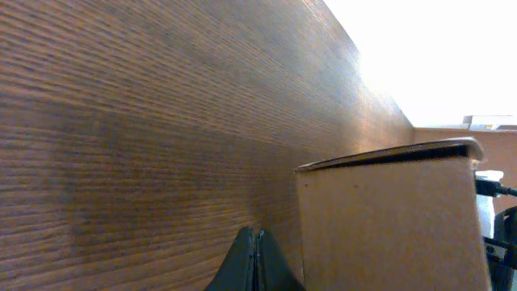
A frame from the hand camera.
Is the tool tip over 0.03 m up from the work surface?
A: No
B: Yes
B

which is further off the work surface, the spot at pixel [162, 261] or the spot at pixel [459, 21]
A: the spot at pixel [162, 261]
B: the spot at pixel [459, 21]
B

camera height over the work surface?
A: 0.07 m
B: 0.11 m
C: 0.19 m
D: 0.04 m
B

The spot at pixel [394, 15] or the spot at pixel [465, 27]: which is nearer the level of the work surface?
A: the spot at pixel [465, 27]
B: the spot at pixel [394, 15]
B

